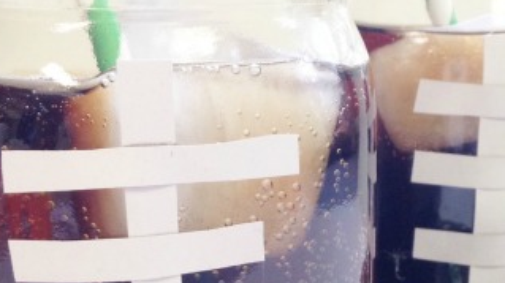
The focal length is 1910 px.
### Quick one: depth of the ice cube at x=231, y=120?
about 32 cm

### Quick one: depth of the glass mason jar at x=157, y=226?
about 32 cm

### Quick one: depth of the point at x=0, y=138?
about 32 cm

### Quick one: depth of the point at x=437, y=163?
about 41 cm

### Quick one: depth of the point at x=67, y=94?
about 32 cm

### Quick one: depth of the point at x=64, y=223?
about 32 cm

